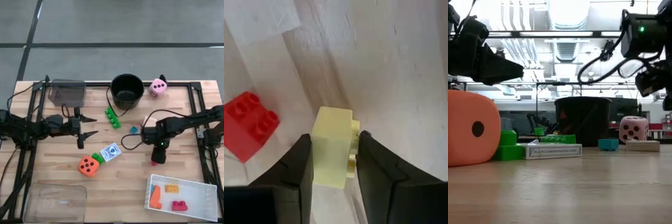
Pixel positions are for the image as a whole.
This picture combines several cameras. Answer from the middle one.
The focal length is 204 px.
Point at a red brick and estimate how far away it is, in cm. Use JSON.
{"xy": [241, 126], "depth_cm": 11.2}
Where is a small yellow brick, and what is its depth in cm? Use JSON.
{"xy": [331, 146], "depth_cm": 9.9}
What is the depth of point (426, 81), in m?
0.115
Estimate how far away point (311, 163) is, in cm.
8.4
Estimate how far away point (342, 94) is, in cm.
12.7
